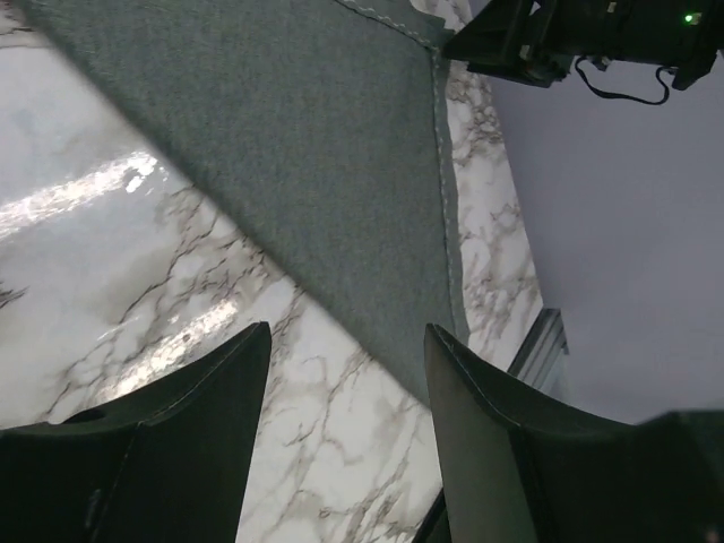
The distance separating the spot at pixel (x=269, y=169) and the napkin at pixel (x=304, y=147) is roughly 4.0 centimeters.
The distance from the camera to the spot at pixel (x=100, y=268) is 23.1 centimeters.
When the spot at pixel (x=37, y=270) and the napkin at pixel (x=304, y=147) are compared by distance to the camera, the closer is the spot at pixel (x=37, y=270).
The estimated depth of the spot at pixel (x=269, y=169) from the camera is 31.0 centimeters.
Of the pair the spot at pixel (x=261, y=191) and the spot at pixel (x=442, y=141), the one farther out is the spot at pixel (x=442, y=141).
